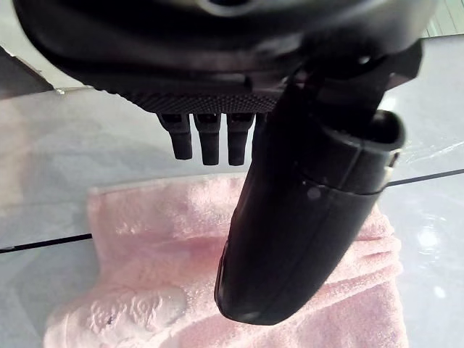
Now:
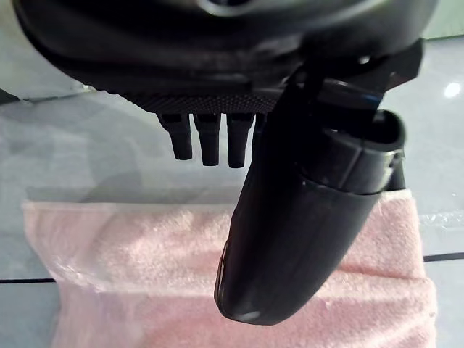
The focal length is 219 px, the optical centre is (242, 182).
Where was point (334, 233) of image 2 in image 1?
on the gripper
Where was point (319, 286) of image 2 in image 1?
on the gripper
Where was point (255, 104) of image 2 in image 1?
on the gripper
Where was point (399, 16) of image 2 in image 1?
on the gripper
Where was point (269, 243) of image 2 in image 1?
on the gripper
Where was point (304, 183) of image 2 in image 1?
on the gripper
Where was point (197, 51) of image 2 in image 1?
on the gripper
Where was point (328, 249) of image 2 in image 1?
on the gripper
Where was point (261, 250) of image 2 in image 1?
on the gripper
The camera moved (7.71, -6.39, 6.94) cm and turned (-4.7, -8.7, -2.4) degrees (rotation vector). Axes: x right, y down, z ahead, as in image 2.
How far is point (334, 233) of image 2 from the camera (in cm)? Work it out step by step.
In image 1: it moves with the camera, so can't triangulate
Depth ~ 5.1 cm
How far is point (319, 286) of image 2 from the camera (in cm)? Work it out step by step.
In image 1: it moves with the camera, so can't triangulate
Depth ~ 6.3 cm
